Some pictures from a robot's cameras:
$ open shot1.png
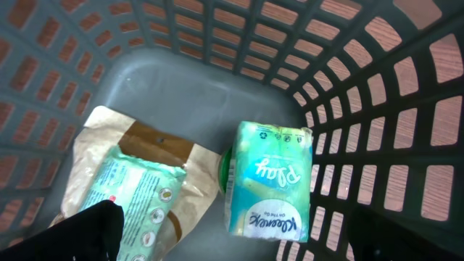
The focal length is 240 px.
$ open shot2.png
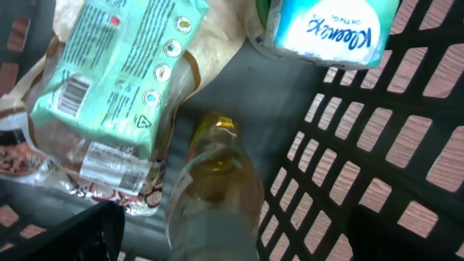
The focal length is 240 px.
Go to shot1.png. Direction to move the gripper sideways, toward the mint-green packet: left.
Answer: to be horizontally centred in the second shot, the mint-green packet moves right.
